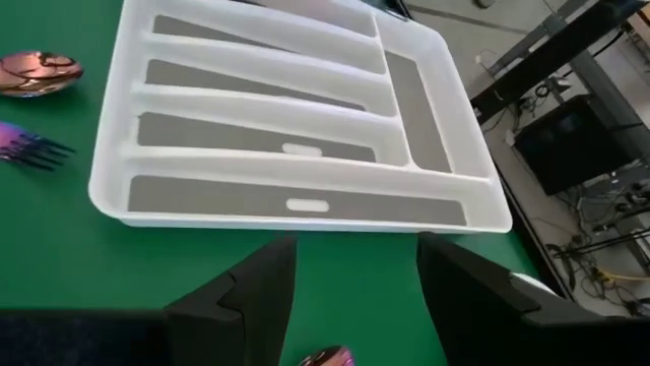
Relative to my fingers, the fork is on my left.
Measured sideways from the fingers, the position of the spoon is 22 cm left.
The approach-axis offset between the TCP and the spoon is 15 cm.
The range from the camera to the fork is 22 cm.
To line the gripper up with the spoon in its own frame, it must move 5 cm up.
